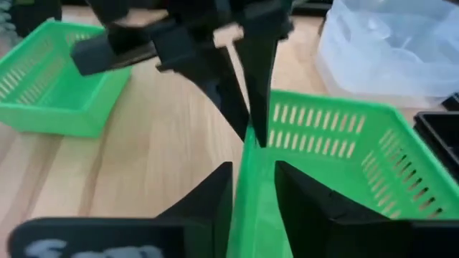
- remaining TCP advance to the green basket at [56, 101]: 0.185 m
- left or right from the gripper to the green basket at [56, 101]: Left
